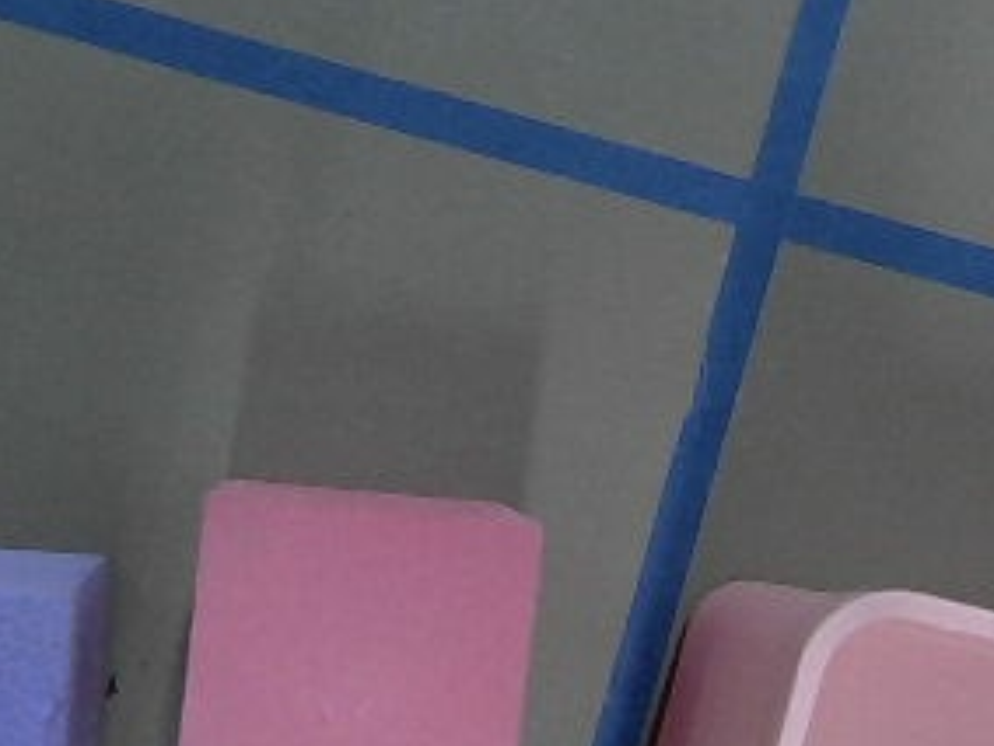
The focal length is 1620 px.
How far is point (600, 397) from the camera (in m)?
0.342
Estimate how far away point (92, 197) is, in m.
0.332
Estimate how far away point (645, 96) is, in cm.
33.9
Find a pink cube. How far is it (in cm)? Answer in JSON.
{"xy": [362, 618], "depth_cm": 28.2}
